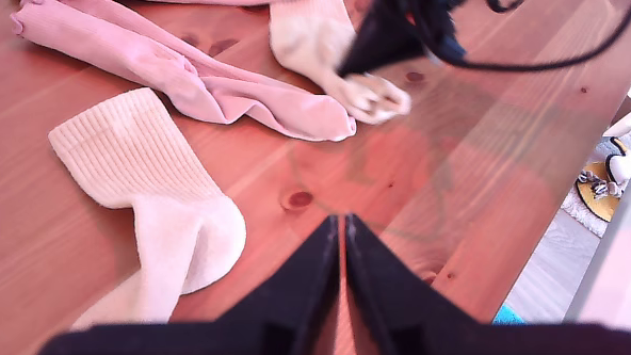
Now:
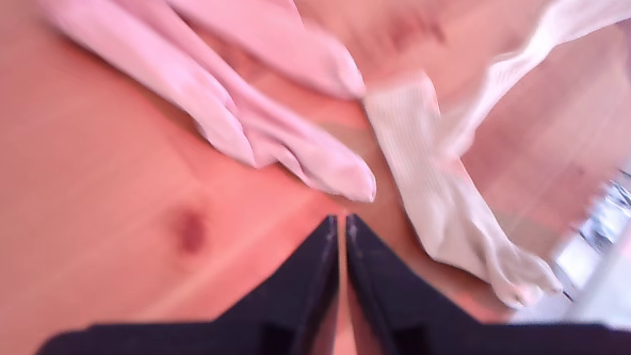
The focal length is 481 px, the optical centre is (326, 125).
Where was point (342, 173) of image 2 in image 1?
[318, 113]
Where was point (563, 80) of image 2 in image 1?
[543, 10]
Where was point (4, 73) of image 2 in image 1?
out of view
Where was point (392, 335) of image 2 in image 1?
on the gripper
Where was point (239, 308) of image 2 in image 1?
on the gripper
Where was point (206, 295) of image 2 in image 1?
hidden
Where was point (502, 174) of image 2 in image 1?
[497, 103]
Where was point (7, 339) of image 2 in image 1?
out of view
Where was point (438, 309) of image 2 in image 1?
on the gripper
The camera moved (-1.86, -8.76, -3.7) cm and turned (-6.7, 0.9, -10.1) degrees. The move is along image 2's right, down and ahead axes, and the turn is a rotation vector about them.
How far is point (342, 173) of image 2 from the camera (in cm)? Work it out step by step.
In image 1: (318, 113)
Lens distortion: small
Corrected for the turn = (318, 113) rotated by (6.7, -0.9, 10.1) degrees = (318, 55)
Parallax in y = 55 - 173 = -118 px
Pixels from centre = 55 - 125 = -70 px
Depth = (focal length · move down - pixels from centre · move ahead) / parallax = (481 · (-8.76) - (-70) · (-3.7)) / (-118) = (-4213.56 - 259) / (-118) = -4472.56 / (-118) = 37.9 cm
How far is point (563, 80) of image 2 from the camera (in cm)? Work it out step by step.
In image 1: (543, 10)
Lens distortion: small
Corrected for the turn = (543, 10) rotated by (6.7, -0.9, 10.1) degrees = (563, -9)
Parallax in y = -9 - 80 = -89 px
Pixels from centre = -9 - 125 = -134 px
Depth = (focal length · move down - pixels from centre · move ahead) / parallax = (481 · (-8.76) - (-134) · (-3.7)) / (-89) = (-4213.56 - 495.8) / (-89) = -4709.36 / (-89) = 52.9 cm
